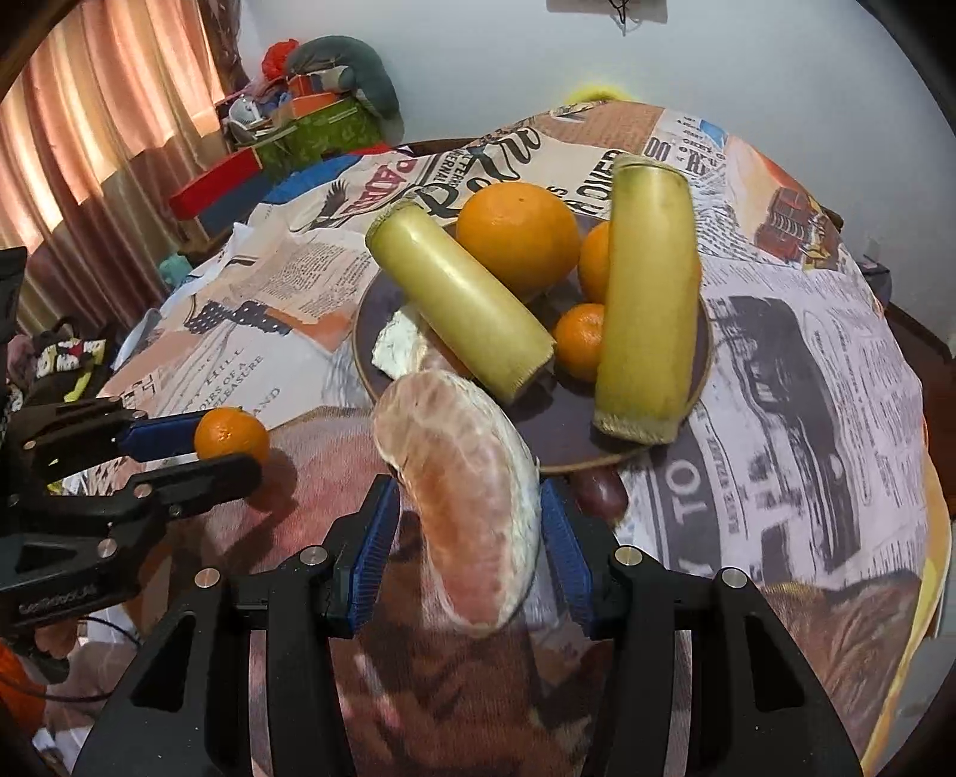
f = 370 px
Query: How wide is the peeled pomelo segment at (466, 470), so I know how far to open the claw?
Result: 1.6 inches
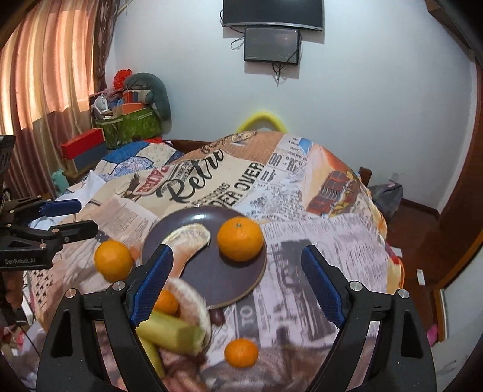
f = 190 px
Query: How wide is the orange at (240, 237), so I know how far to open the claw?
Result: 2.6 inches
